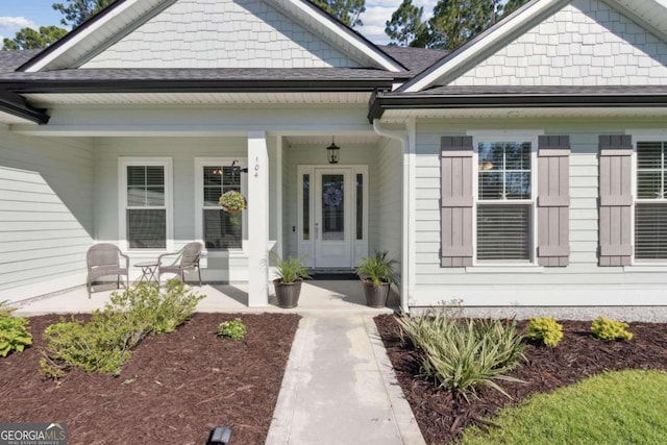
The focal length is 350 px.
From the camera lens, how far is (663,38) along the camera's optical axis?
192 inches

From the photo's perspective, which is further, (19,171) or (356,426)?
(19,171)

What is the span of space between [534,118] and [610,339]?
293 cm

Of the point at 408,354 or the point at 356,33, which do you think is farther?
the point at 356,33

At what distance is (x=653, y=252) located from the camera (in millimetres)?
4891

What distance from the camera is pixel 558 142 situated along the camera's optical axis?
477cm

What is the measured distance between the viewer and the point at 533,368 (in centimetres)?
341

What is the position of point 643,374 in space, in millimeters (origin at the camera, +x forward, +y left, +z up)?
(3326, -2971, -1458)

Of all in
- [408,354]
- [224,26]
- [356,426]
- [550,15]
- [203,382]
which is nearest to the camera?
[356,426]

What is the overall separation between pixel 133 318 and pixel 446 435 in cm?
329

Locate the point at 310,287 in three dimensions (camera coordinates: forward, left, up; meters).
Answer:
(6.55, 0.44, -1.22)

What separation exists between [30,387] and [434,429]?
339 cm

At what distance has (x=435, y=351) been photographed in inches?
124

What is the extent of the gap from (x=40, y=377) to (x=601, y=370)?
530 centimetres

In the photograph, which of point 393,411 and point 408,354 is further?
point 408,354

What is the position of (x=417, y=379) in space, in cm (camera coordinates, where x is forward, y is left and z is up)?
(323, -78, -147)

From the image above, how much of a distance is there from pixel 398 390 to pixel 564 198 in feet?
11.7

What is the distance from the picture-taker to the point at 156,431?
242 cm

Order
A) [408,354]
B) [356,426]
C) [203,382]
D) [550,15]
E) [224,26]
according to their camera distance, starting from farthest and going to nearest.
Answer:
[224,26], [550,15], [408,354], [203,382], [356,426]

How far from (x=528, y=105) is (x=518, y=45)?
3.68ft

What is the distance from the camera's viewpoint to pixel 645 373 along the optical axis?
335 centimetres

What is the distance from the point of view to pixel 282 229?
23.8 feet

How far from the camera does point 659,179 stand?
4.80 m
